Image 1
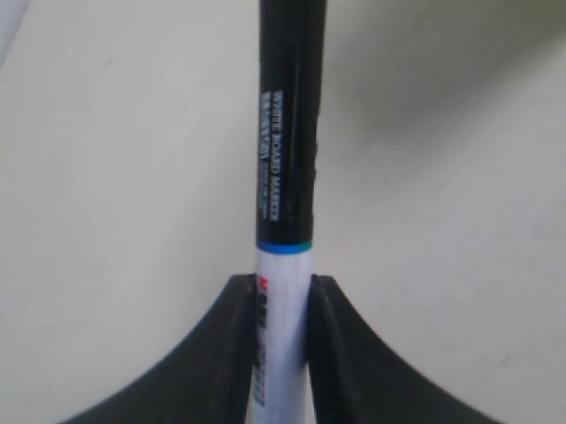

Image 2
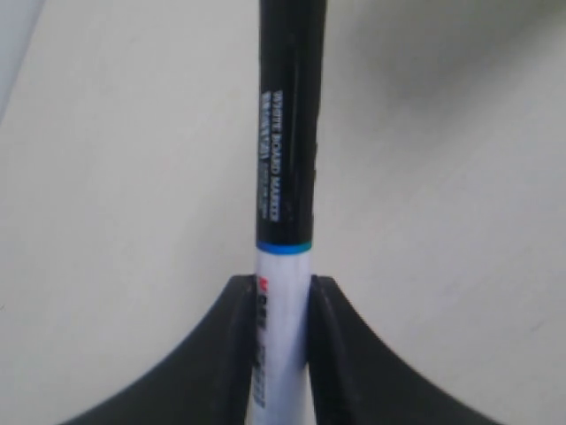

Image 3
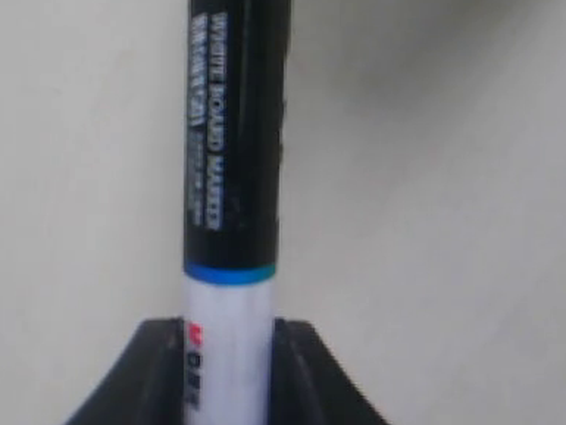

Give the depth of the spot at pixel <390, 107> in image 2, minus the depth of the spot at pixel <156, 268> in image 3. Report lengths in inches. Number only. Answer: -2.1
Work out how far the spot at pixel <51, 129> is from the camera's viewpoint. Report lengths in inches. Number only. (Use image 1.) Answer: 9.3
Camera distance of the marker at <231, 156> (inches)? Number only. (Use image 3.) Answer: 3.6
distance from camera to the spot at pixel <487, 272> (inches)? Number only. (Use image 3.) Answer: 5.6
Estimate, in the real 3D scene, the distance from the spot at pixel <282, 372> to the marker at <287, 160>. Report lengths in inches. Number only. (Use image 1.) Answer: 2.0
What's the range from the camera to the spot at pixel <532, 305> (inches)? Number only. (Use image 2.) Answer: 4.8
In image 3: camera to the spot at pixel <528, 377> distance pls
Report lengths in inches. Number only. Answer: 5.6
